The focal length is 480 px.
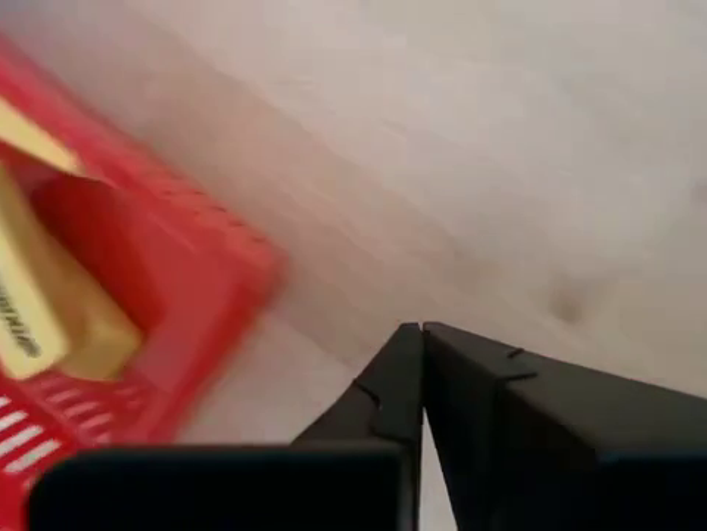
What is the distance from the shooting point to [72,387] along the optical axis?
0.495 ft

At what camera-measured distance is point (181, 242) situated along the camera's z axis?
13.7 cm

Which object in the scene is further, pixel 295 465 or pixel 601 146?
pixel 601 146

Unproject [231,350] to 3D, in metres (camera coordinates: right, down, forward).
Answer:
(-0.034, 0.024, 0.137)

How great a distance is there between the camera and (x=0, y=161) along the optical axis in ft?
0.447

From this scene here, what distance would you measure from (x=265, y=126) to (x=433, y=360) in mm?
79

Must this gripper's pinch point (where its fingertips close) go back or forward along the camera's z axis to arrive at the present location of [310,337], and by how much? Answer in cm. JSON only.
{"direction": "forward", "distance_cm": 2.5}

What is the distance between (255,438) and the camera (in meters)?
0.140

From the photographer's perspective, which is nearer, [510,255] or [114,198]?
[510,255]

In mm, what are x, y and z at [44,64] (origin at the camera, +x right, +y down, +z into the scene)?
(-91, -59, 145)

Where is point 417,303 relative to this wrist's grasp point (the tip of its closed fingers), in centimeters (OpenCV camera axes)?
(0.0, -0.8, 1.6)

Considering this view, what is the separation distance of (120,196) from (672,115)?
0.146 metres

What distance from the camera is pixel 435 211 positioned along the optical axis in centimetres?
12.1

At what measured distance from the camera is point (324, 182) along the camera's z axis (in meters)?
0.128

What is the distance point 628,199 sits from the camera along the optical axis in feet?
0.362

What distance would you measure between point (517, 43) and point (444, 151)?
0.031 meters

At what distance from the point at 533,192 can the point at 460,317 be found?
36 millimetres

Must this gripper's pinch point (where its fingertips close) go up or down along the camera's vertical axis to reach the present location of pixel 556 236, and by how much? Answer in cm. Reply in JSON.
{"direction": "up", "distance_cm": 2.5}

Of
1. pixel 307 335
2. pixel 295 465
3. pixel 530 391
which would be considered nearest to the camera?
pixel 295 465

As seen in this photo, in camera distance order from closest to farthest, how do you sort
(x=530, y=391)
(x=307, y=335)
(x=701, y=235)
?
(x=530, y=391)
(x=701, y=235)
(x=307, y=335)

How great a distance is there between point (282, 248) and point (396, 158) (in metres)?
0.039

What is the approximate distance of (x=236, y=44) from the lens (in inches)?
5.11

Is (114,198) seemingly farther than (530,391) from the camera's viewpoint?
Yes

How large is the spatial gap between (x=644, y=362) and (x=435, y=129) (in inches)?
3.04

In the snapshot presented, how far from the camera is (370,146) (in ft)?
0.406

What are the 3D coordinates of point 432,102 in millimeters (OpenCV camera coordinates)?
(20, -41, 119)

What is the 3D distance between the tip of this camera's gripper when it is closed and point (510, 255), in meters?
0.032
